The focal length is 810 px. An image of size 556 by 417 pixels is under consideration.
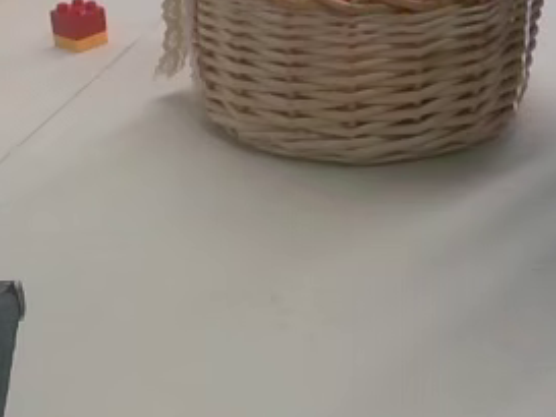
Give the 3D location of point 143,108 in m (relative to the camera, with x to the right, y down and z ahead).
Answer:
(-0.085, -0.063, 0.506)

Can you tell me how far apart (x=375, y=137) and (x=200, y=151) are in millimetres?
97

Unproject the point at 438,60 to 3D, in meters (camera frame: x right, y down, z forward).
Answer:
(0.078, -0.072, 0.405)

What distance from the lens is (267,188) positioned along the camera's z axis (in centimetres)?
41.2

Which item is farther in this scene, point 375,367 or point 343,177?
point 343,177

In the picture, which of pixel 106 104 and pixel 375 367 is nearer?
pixel 375 367

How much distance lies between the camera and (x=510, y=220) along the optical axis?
39.0cm

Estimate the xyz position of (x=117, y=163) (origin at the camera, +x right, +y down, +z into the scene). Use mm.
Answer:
(-89, -25, 439)

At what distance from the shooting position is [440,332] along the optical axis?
319mm

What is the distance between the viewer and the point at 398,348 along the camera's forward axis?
310 millimetres

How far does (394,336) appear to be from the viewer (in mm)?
317

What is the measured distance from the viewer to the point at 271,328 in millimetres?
319

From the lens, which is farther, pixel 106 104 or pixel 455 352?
pixel 106 104

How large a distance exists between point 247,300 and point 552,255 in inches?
5.48

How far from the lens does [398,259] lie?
36.0 cm

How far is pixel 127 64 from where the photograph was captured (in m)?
0.587

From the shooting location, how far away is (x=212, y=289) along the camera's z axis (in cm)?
34.0

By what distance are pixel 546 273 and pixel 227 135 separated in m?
0.197

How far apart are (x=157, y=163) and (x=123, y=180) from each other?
0.95 inches

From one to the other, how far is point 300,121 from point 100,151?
0.116m

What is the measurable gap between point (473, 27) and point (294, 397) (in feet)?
0.698
